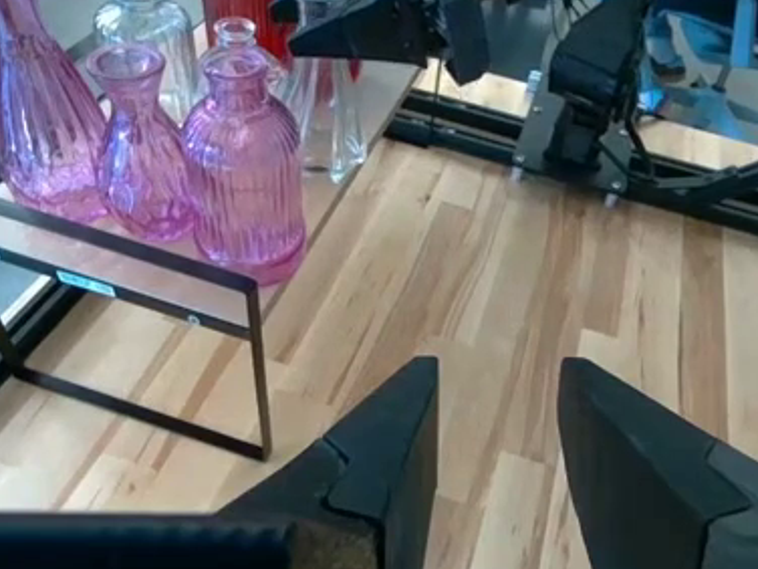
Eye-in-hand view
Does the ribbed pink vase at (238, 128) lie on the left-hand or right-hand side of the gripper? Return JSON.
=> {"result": "left"}
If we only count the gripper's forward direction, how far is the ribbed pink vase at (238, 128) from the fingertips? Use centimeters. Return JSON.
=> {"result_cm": 23.5}
